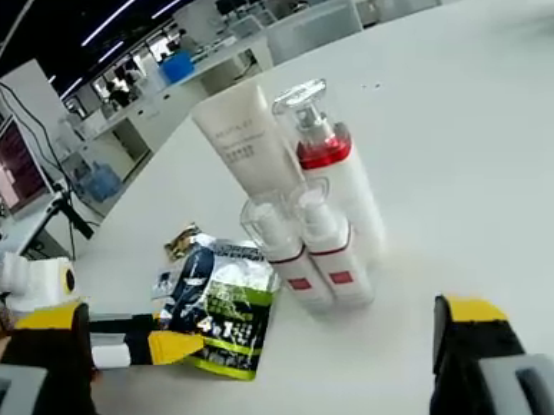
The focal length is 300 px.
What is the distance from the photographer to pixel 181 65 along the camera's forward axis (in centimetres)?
260.4

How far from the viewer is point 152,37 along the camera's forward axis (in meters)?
4.448

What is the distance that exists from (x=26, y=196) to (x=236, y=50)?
88.13 inches

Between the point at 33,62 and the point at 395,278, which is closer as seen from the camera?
the point at 395,278

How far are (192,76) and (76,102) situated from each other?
11.433 feet

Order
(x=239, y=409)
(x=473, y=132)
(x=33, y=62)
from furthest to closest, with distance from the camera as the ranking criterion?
(x=33, y=62), (x=473, y=132), (x=239, y=409)

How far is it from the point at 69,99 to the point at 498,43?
5965 mm

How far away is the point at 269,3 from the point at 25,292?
426.8 cm

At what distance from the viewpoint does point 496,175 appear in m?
0.247

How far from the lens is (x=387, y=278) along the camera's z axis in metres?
0.242

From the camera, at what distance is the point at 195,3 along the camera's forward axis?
443.0cm

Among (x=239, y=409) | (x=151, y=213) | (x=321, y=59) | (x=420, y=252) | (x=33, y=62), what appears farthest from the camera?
(x=33, y=62)

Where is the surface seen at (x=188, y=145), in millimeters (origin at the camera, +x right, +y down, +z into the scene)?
(-250, -173, 810)

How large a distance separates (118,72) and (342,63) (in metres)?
5.086

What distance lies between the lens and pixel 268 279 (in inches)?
11.13

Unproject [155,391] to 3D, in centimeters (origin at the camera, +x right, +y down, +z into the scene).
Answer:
(-11.9, 19.3, 24.8)

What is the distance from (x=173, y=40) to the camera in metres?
4.559

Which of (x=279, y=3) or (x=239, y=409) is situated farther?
(x=279, y=3)

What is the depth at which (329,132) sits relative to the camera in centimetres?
18.8

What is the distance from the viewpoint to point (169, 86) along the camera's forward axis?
260.3cm

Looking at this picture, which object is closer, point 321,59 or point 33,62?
point 321,59

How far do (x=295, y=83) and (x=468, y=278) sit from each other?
70.6 centimetres

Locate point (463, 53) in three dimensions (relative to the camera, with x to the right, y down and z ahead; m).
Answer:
(0.377, -0.289, 0.455)
